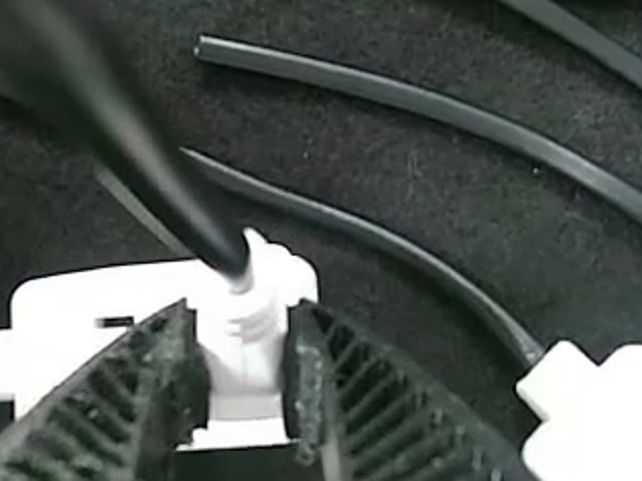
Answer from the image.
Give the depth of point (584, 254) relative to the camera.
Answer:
In this image, the depth of point (584, 254) is roughly 15.9 cm.
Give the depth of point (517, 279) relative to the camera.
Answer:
In this image, the depth of point (517, 279) is roughly 15.9 cm.
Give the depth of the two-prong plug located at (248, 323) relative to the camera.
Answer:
In this image, the depth of the two-prong plug located at (248, 323) is roughly 12.5 cm.
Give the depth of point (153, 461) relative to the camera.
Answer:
In this image, the depth of point (153, 461) is roughly 10.4 cm.
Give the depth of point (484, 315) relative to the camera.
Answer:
In this image, the depth of point (484, 315) is roughly 15.6 cm.
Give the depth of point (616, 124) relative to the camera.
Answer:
In this image, the depth of point (616, 124) is roughly 16.0 cm.
